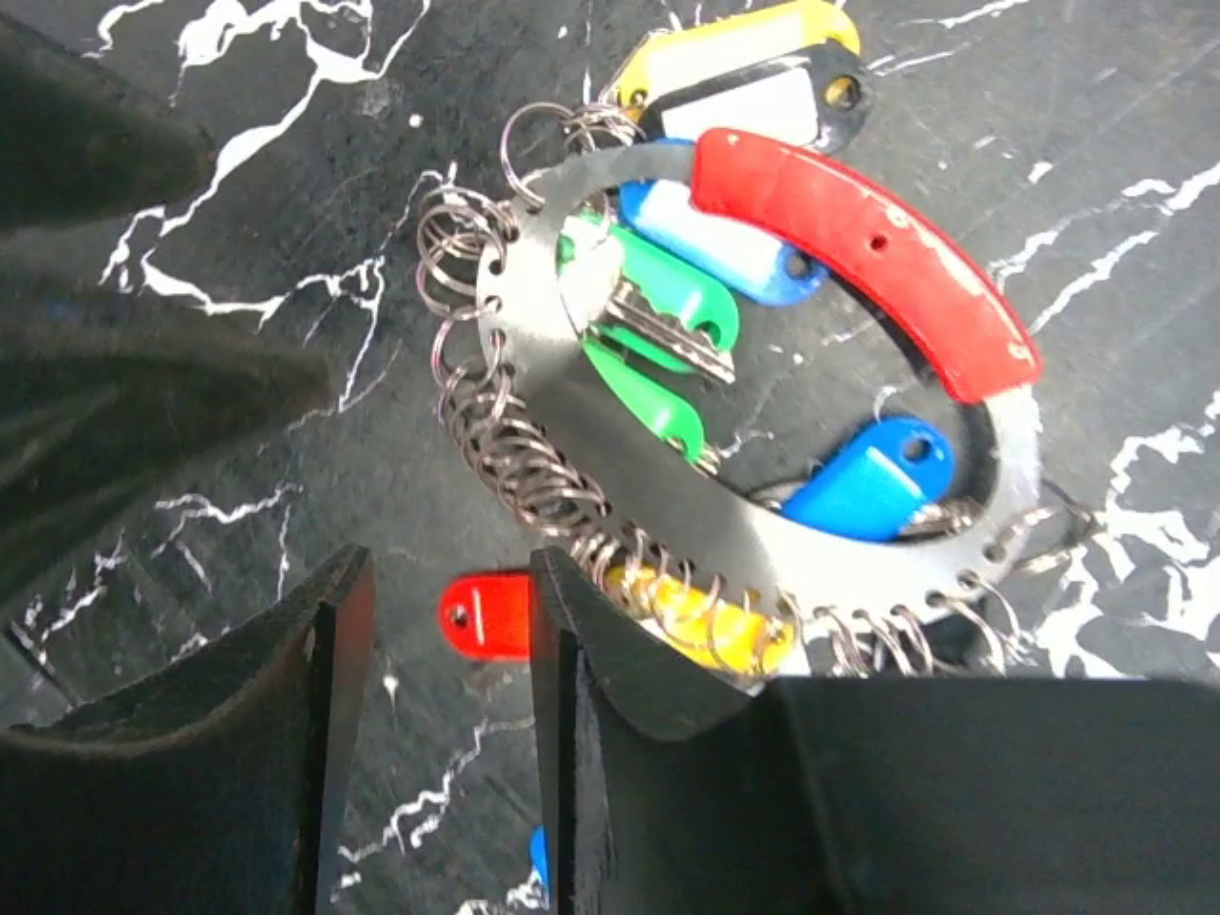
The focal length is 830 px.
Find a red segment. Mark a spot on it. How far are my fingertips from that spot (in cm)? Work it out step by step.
Where the fingertips would meet: pixel (445, 564), depth ≈ 14.9 cm
Red segment: pixel (765, 182), depth ≈ 16.6 cm
Forward = object depth − fingertip depth = 16.6 − 14.9 = 1.7 cm
Right of the fingertips ≈ 6.3 cm
Down from the fingertips ≈ -7.5 cm
Straight-line distance = √(forward² + right² + down²) = √(1.7² + 6.3² + (-7.5)²) = 9.9 cm
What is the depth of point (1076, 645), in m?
0.187
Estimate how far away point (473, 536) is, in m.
0.220
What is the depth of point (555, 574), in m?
0.123
